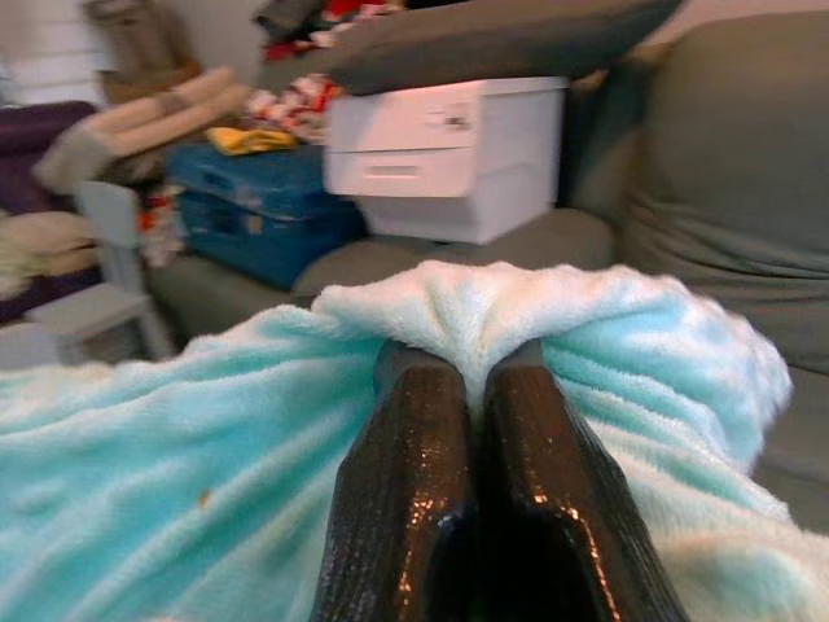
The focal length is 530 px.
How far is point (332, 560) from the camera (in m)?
0.057
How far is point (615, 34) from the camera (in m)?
1.009
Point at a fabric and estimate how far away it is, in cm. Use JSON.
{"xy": [171, 493], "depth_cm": 10.2}
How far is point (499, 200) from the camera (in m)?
1.021
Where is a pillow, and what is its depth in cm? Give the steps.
Location: (482, 39)
Edge pixels: (334, 54), (653, 28)
Apparent size = sqrt((653 - 334)**2 + (54 - 28)**2) = 320 px
Physical size ~ 61.4 cm
Distance = focal length * physical size / apparent size = 530 * 61.4 / 320 = 101.7 cm
